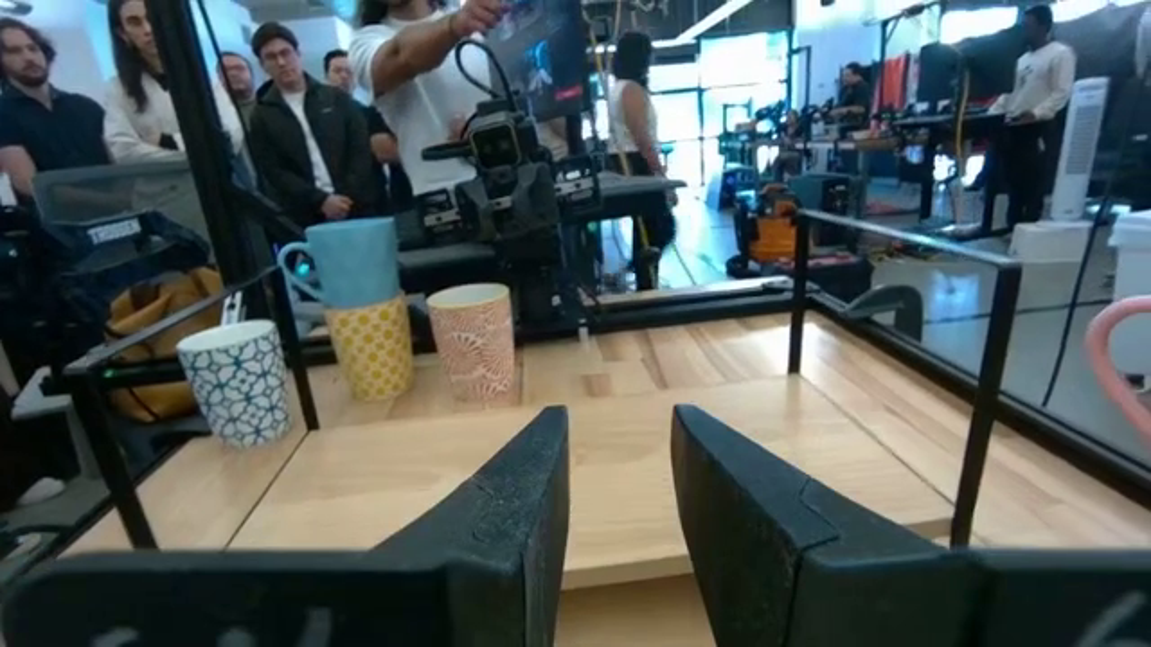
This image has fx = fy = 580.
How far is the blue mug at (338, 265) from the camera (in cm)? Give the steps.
Physical span ~ 8.6 cm
Opposite edges: (334, 224), (344, 308)
Span in the image = sqrt((344 - 334)**2 + (308 - 224)**2) = 85 px
Depth = focal length * physical span / span in the image = 580 * 8.6 / 85 = 58.7 cm
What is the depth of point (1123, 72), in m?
3.433
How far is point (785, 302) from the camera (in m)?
0.802
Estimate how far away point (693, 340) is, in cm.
71.2
